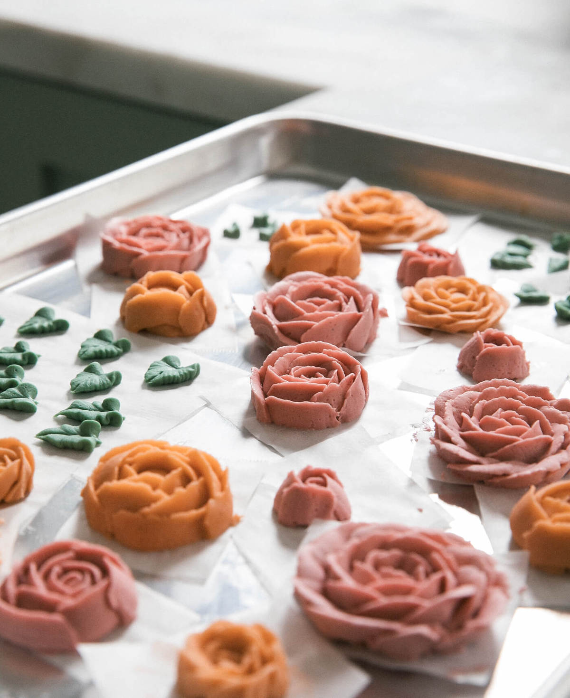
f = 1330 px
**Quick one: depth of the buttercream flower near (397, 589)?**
around 46.8 centimeters

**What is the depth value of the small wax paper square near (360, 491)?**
around 55.2 centimeters

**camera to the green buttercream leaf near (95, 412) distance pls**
around 59.3 centimeters

